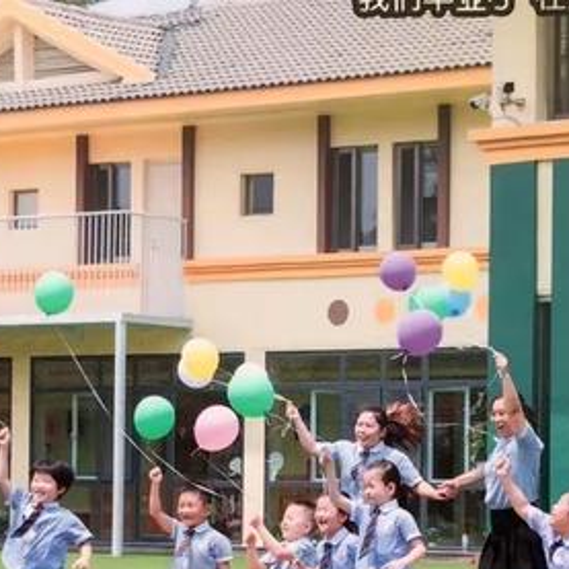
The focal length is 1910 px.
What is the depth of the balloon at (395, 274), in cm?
1414.8
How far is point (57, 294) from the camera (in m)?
14.53
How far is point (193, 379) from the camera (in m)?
12.66
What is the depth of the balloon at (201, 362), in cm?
1250.0
